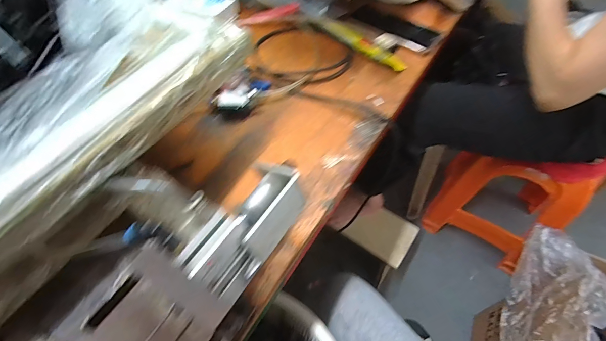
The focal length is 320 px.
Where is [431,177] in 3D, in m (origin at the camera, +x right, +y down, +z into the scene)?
(0.412, 0.021, 1.009)

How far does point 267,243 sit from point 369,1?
58.4 cm

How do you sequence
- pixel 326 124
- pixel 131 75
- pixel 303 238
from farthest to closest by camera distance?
pixel 326 124 > pixel 303 238 > pixel 131 75

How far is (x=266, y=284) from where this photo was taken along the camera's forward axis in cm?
30.9

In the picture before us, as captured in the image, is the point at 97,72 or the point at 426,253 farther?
the point at 426,253

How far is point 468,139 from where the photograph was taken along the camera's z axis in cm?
65.6

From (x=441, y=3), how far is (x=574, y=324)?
24.50 inches

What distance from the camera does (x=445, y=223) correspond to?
3.420 feet

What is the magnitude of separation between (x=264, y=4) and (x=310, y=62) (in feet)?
0.567

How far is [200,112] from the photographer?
43.9cm

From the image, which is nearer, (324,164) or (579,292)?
(324,164)

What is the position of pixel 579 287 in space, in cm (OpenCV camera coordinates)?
(47.0, 19.8, 53.6)

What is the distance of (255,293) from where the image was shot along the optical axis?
0.989 feet

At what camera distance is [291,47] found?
20.62 inches

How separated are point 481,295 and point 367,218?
1.504ft

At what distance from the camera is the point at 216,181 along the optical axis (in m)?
0.367

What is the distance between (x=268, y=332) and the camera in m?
0.420

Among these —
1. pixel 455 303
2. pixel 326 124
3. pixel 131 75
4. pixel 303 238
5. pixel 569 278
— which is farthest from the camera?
pixel 455 303

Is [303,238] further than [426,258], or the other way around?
[426,258]

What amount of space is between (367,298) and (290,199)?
0.997 feet

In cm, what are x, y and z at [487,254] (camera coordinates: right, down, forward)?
(59.4, 27.1, 101.4)

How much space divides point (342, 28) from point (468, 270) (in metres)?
0.865

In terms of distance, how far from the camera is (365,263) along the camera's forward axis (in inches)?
38.62
